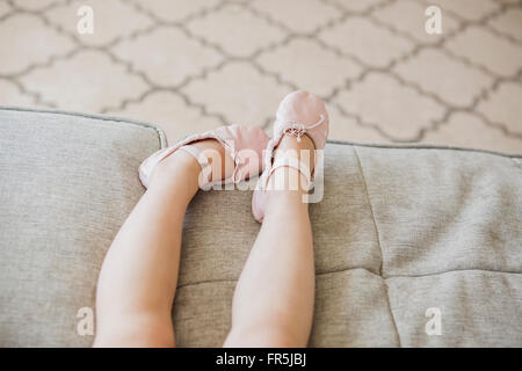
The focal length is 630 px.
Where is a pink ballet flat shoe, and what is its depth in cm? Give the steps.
Location: (298, 125)
Edges: (254, 217), (314, 95)
Span in pixels = sqrt((314 - 254)^2 + (217 - 95)^2) = 136 px
Physical span: about 12.5 cm
Depth = focal length * physical span / span in pixels = 630 * 12.5 / 136 = 57.9 cm
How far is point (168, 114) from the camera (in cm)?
74.2
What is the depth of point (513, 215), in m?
0.50
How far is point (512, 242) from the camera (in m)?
0.48
